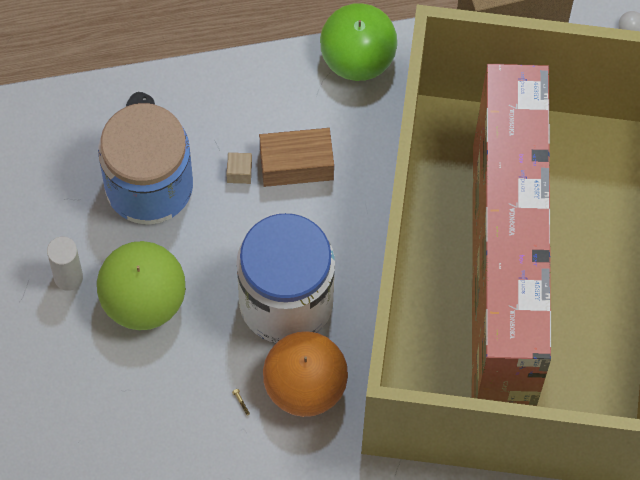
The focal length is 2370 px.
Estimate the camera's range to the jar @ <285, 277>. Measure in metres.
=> 2.12 m
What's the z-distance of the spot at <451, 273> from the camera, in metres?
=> 2.25 m
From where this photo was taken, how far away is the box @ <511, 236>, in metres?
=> 2.07 m
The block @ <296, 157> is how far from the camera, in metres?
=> 2.26 m
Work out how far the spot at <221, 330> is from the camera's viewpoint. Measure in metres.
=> 2.23 m
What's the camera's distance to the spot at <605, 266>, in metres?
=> 2.25 m
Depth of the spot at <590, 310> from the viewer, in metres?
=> 2.24 m
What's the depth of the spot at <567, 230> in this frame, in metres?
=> 2.27 m
